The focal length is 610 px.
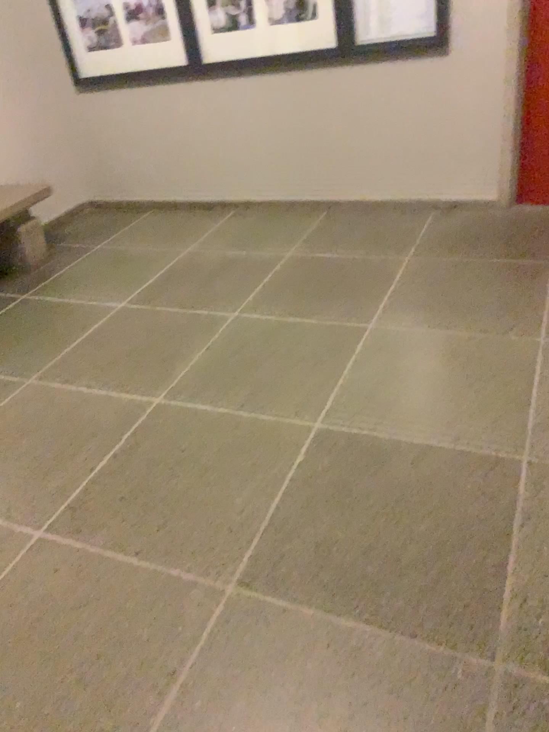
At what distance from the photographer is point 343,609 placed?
152cm

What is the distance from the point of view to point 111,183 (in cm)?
444

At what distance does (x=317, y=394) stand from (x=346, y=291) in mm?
815

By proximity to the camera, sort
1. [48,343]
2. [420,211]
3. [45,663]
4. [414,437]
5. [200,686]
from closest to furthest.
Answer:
[200,686] < [45,663] < [414,437] < [48,343] < [420,211]

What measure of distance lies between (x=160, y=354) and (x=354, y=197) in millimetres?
1801

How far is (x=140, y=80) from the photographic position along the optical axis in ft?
12.9

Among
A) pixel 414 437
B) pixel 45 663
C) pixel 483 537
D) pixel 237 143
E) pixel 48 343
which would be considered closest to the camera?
pixel 45 663

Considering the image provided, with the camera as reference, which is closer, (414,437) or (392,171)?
(414,437)

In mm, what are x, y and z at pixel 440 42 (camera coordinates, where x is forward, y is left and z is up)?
(3141, -867, 1634)

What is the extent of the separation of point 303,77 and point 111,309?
5.72ft

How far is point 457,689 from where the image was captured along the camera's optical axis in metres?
1.32

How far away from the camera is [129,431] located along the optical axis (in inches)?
89.4

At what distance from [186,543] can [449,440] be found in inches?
35.3

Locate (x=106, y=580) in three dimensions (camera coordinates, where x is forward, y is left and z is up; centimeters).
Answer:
(171, 47, -63)

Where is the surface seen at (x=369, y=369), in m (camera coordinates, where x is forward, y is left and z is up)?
(2.39, -0.38, -0.04)

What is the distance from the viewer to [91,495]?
6.59 ft

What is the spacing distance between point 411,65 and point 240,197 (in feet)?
4.53

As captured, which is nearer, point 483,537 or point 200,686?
point 200,686

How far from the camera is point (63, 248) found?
4.08 metres

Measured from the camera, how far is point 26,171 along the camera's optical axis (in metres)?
4.20

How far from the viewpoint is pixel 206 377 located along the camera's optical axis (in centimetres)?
250

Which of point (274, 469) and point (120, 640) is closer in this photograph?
point (120, 640)

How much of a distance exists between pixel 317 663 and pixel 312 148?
3.08 m
